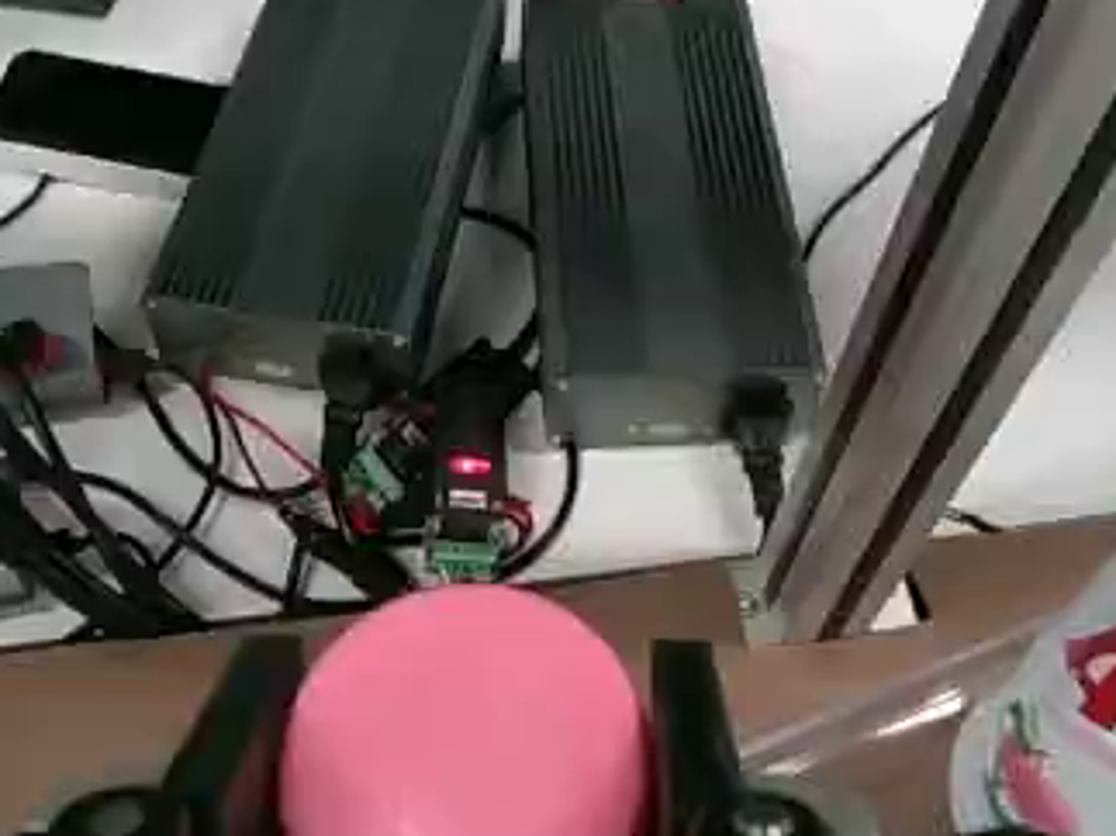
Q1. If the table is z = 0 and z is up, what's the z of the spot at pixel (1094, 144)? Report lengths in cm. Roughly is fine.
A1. Its height is 32 cm.

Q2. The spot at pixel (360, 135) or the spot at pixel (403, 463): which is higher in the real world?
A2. The spot at pixel (360, 135) is higher.

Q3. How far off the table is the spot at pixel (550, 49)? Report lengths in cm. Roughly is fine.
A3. It's 6 cm up.

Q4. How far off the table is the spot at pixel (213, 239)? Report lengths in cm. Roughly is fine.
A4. Its height is 6 cm.

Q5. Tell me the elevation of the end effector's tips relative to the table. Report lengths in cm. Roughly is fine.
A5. The drop is 38 cm.

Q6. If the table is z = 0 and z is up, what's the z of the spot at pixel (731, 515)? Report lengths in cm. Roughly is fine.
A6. Its height is 0 cm.

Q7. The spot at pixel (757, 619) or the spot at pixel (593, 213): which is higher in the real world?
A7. It's the spot at pixel (593, 213).

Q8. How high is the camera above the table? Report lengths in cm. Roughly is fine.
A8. The camera is at 54 cm.

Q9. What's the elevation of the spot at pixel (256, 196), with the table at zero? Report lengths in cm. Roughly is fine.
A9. Its height is 6 cm.

